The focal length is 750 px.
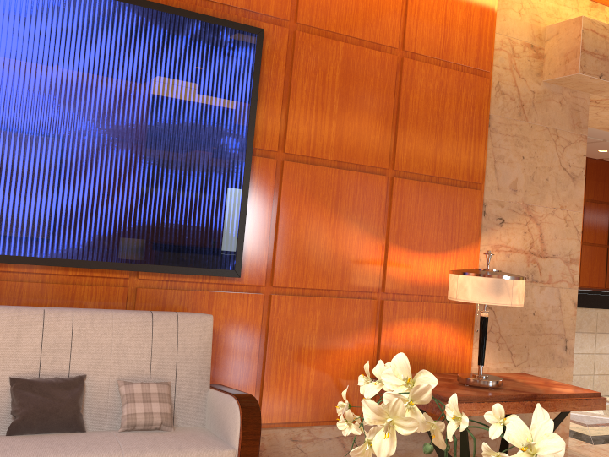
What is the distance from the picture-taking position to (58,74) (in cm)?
383

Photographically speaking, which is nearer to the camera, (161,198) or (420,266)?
(161,198)

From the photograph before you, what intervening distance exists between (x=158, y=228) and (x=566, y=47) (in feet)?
10.7

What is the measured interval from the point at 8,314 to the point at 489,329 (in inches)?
127

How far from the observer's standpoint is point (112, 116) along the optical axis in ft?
13.0

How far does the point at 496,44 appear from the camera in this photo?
531cm

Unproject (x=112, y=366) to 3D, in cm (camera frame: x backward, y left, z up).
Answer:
(-373, 93, -67)

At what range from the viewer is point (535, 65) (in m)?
5.49

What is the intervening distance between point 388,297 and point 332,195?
0.79m

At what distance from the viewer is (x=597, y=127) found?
7080 mm

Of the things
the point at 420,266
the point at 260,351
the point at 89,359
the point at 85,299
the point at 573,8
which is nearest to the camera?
the point at 89,359

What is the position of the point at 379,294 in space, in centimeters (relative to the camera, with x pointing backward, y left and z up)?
(-484, -49, -42)

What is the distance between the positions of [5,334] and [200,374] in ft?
3.18

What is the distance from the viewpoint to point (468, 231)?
5149 mm

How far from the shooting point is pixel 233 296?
435cm

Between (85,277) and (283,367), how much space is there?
50.2 inches

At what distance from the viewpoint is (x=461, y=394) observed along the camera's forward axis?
13.5 ft

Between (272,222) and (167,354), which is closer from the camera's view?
(167,354)

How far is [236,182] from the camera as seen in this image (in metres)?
4.29

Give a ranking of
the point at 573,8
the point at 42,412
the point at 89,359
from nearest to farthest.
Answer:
the point at 42,412 < the point at 89,359 < the point at 573,8

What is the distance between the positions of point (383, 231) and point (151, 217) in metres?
1.53

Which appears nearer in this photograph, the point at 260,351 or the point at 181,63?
the point at 181,63

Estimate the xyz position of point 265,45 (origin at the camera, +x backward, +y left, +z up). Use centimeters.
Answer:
(-441, 23, 109)
